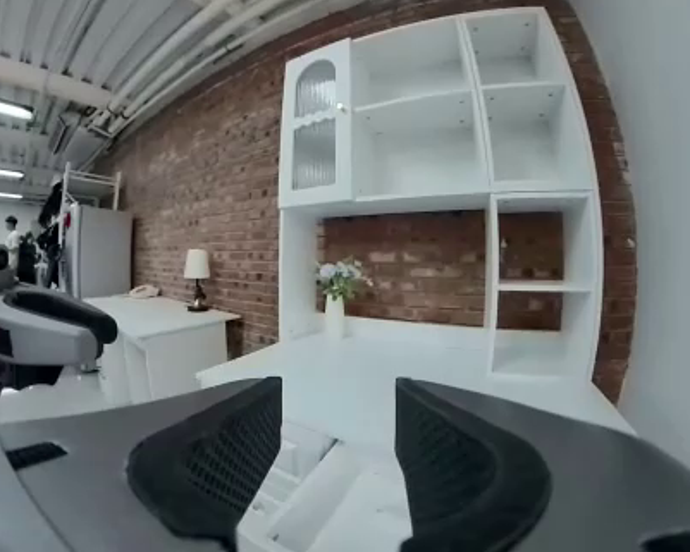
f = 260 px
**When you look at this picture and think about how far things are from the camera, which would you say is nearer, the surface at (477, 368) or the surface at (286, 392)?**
the surface at (286, 392)

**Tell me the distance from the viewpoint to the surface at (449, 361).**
about 795 mm

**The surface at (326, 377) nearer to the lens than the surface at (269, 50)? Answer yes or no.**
yes

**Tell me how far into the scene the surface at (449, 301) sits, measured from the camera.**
about 997 mm

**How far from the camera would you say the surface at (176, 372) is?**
about 1099 mm

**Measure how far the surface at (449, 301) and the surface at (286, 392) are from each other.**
about 705 mm

